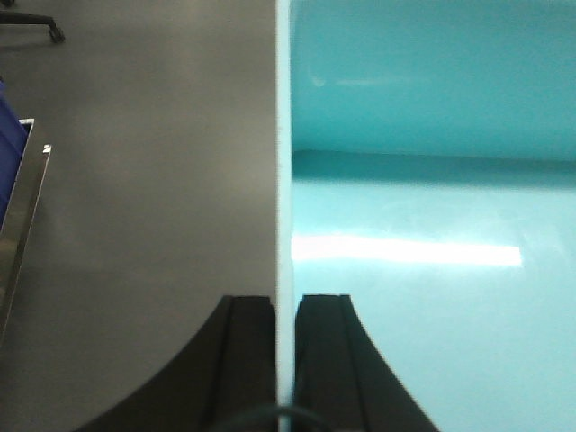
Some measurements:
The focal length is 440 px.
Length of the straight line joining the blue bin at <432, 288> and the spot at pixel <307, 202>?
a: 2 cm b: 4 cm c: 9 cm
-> c
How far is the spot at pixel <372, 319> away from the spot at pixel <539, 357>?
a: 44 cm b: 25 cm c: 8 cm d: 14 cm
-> c
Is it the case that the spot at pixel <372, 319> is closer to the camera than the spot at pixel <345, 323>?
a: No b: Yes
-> a
